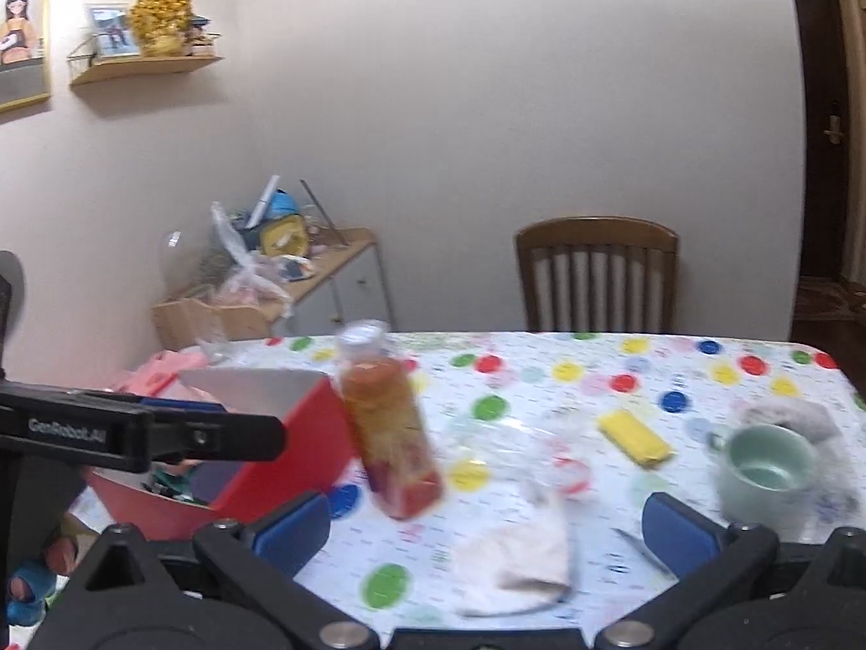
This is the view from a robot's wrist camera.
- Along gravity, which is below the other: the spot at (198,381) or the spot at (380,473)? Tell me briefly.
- The one that's lower is the spot at (380,473).
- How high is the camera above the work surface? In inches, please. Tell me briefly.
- The lens's height over the work surface is 13.3 inches.
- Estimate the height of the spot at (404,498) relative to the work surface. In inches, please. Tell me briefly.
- Measured up from the work surface, the spot at (404,498) is at 1.1 inches.
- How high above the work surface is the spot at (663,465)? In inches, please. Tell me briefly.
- Measured up from the work surface, the spot at (663,465) is at 0.0 inches.
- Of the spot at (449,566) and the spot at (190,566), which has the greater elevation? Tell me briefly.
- Of the spot at (449,566) and the spot at (190,566), the spot at (190,566) is higher.
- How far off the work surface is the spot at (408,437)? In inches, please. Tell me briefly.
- Relative to the work surface, the height of the spot at (408,437) is 3.5 inches.
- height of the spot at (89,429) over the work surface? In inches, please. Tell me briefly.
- The spot at (89,429) is 11.0 inches above the work surface.
